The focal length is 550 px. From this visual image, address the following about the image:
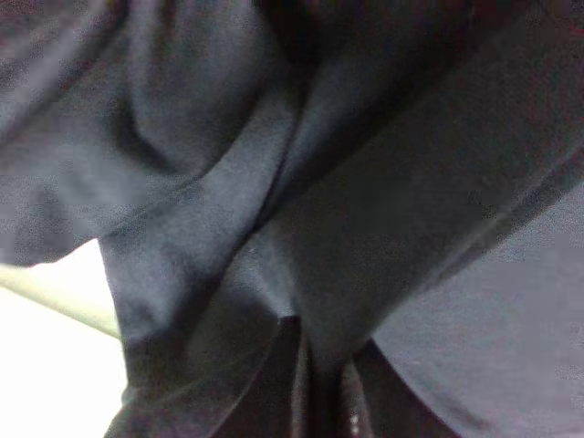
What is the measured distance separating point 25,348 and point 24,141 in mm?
93

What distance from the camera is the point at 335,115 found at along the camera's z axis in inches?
6.08

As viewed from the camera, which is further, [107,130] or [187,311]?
[187,311]

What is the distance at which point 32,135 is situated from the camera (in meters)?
0.152

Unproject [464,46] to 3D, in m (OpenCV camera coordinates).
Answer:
(0.044, -0.043, 0.142)

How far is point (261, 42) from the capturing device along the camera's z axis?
0.139m

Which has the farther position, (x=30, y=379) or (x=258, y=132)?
(x=30, y=379)

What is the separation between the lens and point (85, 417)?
22.7cm

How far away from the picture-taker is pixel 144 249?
7.03 inches

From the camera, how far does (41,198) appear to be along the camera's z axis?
156 millimetres

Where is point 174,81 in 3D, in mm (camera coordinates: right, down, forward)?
(-29, -34, 141)

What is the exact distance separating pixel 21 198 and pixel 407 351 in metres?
0.140

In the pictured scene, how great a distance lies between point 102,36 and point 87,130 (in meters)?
0.024

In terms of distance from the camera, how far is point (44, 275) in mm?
194

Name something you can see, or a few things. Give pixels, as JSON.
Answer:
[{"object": "black cloth", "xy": [301, 211]}]

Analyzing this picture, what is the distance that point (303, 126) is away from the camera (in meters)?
0.156

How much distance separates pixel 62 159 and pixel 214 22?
0.055 m
